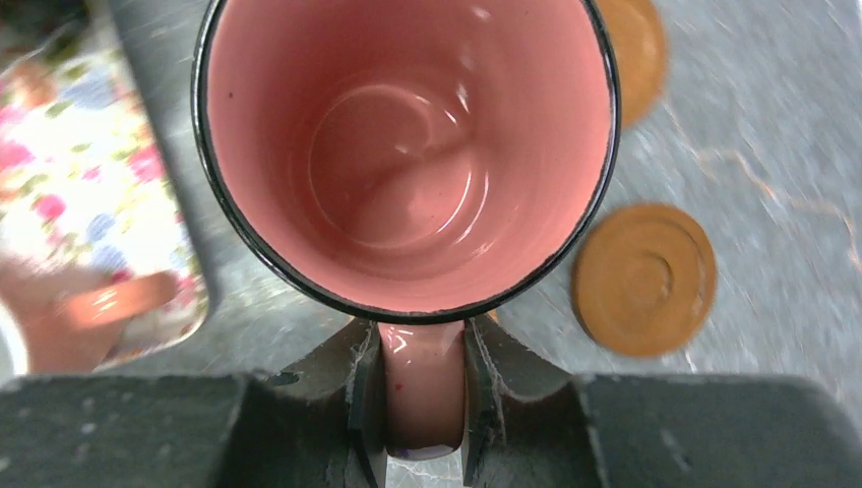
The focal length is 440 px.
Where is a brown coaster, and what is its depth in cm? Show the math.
Pixel: (644, 277)
Opposite edges: (644, 204), (644, 356)
Span in the image = 356 - 204 = 152 px
Actual span ≈ 10.8 cm
Distance = focal length · actual span / span in the image = 440 · 10.8 / 152 = 31.3 cm
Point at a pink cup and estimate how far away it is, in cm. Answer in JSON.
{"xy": [408, 121], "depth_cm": 14.7}
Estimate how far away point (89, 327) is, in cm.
18.1
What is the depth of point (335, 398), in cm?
6.2
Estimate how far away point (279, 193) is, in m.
0.12
